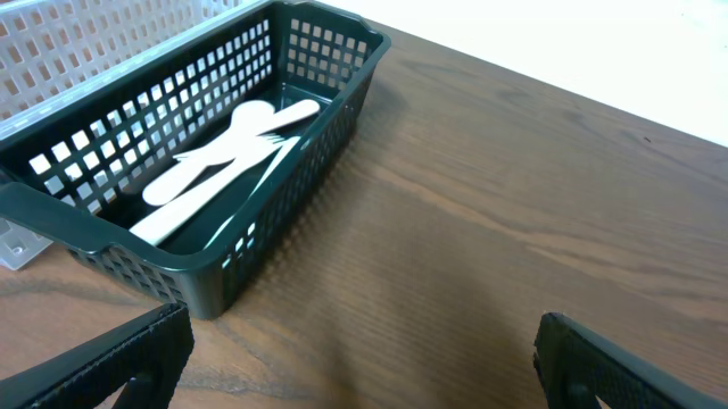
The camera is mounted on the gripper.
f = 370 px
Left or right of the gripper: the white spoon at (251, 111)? left
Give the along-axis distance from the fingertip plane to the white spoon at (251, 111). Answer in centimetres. 28.4
